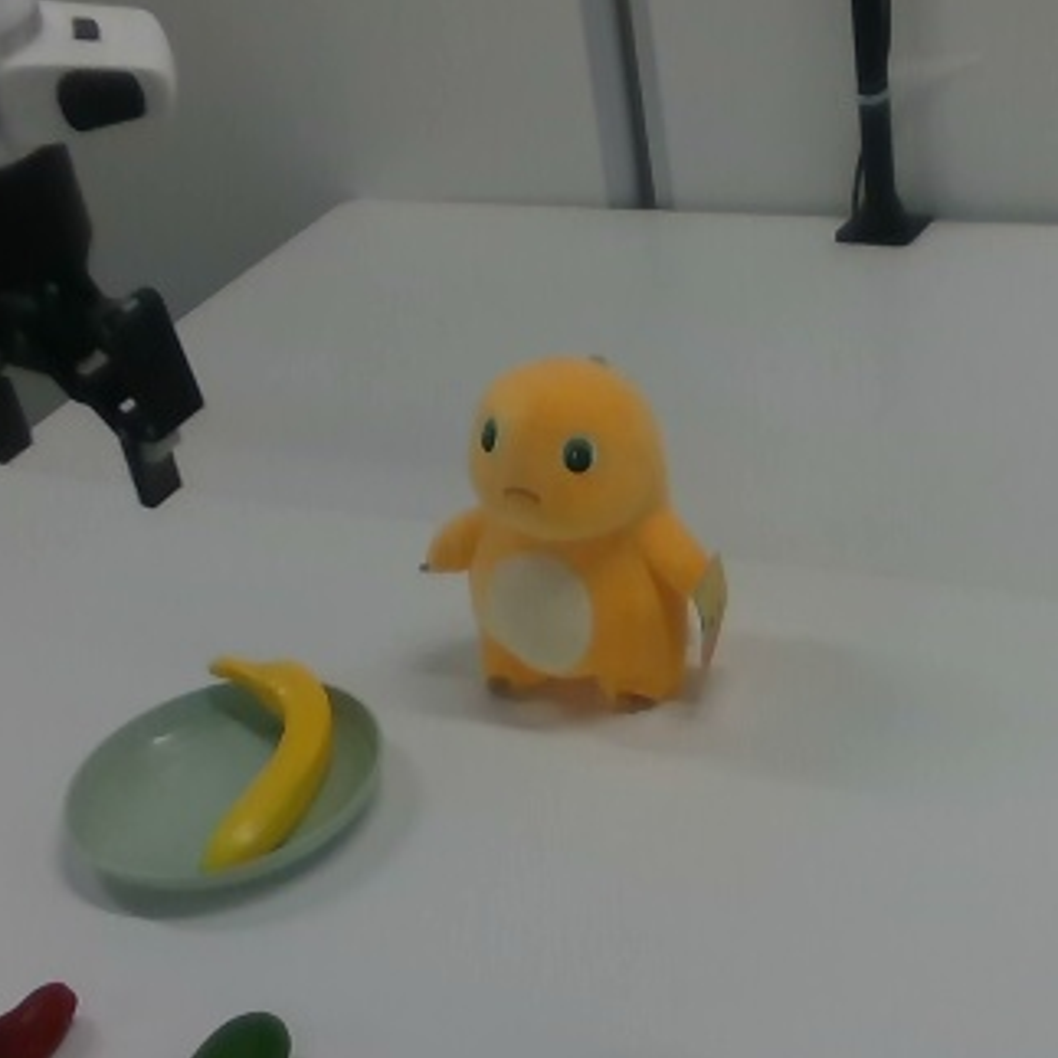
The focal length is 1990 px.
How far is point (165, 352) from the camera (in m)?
0.83
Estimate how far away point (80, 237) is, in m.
0.82
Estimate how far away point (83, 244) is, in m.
0.82
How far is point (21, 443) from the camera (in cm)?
93.1
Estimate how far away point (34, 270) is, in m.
0.81
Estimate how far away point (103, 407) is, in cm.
84.9
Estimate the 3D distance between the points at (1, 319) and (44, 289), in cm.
3.7
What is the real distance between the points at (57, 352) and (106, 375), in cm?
2.2
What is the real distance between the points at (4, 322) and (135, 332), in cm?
7.1
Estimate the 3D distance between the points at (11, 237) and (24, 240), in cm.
0.6
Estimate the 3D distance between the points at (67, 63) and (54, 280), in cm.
9.2
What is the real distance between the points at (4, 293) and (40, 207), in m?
0.04
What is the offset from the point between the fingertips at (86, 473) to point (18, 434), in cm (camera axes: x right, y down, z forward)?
-3.6, -2.0, 1.7
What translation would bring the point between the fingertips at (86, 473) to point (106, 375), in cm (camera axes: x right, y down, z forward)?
2.4, -3.7, -6.2
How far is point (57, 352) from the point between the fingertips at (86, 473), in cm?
8.5
